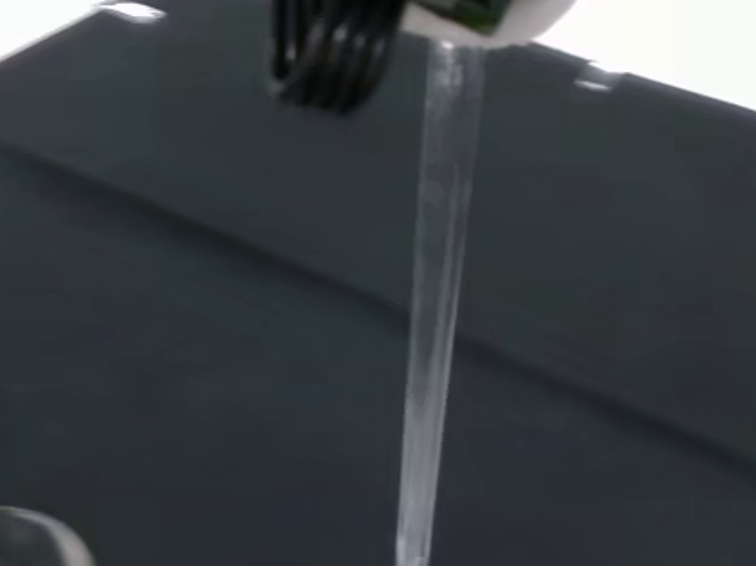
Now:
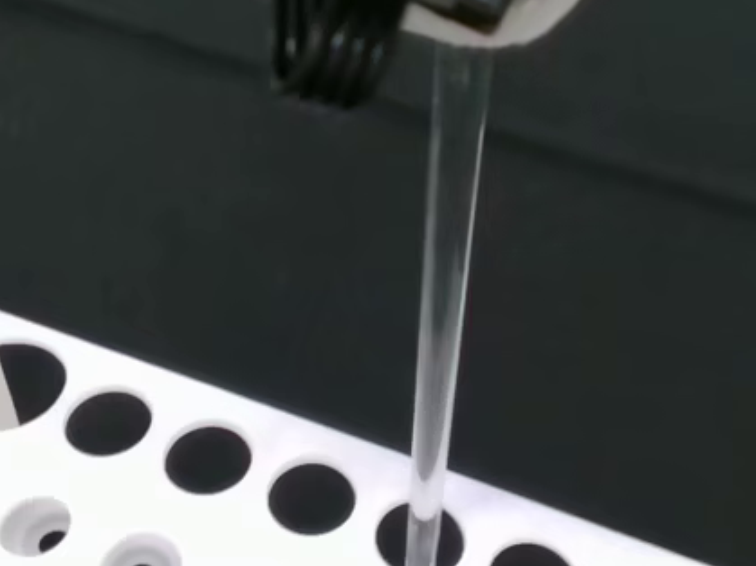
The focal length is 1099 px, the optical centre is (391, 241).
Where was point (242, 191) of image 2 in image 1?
[476, 482]
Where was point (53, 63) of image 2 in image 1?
[297, 324]
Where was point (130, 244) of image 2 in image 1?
[372, 529]
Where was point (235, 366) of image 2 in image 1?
out of view
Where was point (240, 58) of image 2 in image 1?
[470, 335]
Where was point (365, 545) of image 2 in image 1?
out of view
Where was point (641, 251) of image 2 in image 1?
out of view
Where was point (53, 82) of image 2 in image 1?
[297, 343]
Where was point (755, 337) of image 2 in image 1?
out of view
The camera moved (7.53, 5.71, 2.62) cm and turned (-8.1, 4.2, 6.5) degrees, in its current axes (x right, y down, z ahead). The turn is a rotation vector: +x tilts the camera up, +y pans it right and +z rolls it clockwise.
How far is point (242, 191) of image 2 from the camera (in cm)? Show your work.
In image 1: (476, 482)
Lens distortion: small
Without the rotation = (476, 482) rotated by (8.1, -4.2, -6.5) degrees = (412, 316)
Disparity in x = 412 - 242 = 170 px
Pixels from centre = 412 - 391 = 21 px
Depth = (focal length · move right - pixels from centre · move ahead) / disparity = (1099 · 7.53 - 21 · 2.62) / 170 = (8275.47 - 55.02) / 170 = 8220.45 / 170 = 48.4 cm
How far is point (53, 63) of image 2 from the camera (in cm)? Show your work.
In image 1: (297, 324)
Lens distortion: small
Without the rotation = (297, 324) rotated by (8.1, -4.2, -6.5) degrees = (217, 183)
Disparity in x = 217 - 53 = 164 px
Pixels from centre = 217 - 391 = -174 px
Depth = (focal length · move right - pixels from centre · move ahead) / disparity = (1099 · 7.53 - (-174) · 2.62) / 164 = (8275.47 - (-455.88)) / 164 = 8731.35 / 164 = 53.2 cm
